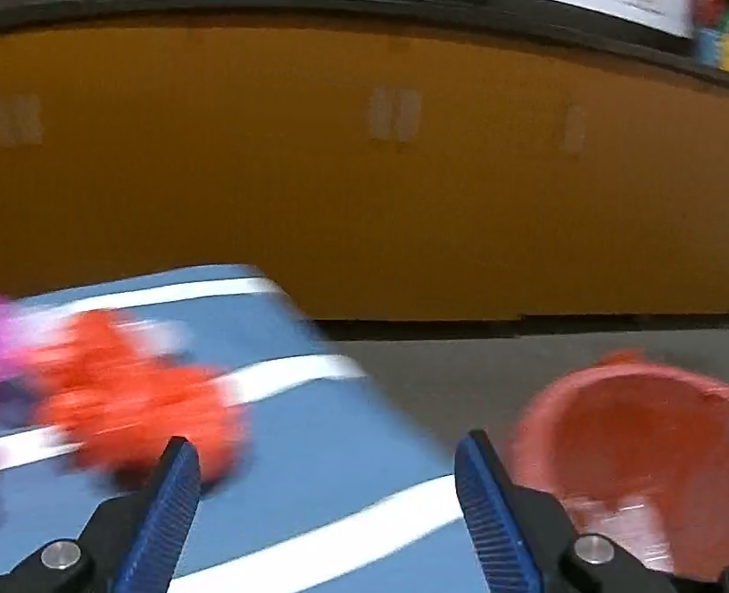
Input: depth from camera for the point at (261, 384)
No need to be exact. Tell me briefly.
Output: Its depth is about 0.35 m.
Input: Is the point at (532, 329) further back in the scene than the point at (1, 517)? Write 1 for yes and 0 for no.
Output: 1
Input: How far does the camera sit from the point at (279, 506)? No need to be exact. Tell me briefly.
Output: The point at (279, 506) sits about 0.27 m away.
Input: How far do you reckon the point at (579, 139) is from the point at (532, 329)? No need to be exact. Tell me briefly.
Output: Somewhere around 0.53 m.
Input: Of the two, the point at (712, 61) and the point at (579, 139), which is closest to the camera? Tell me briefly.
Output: the point at (579, 139)
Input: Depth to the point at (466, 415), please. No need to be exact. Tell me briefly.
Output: About 1.11 m from the camera.
